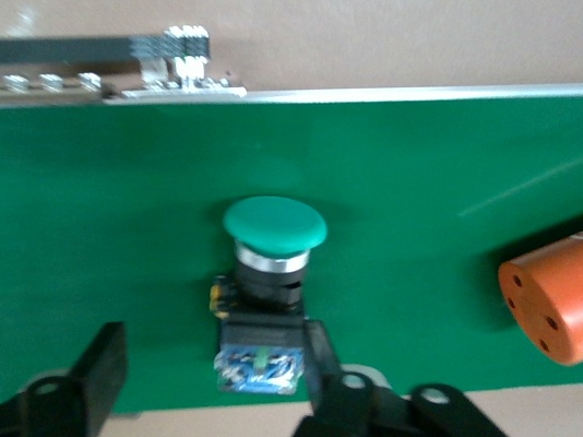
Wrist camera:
After a top-bottom mirror of this image, would the orange cylinder located at 545,281 sit in the right or left half?
a) right
b) left
a
If a spotlight crossed the photo starting at the left edge, would it light the orange cylinder located at 545,281 before or after lighting the centre?
a) after
b) before
a
